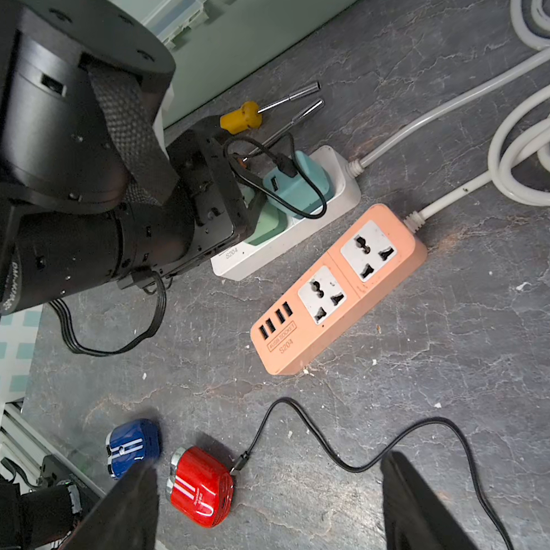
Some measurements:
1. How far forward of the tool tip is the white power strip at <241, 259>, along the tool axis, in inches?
11 inches
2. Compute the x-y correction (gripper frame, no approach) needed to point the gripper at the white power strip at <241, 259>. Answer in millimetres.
left 25 millimetres and down 59 millimetres
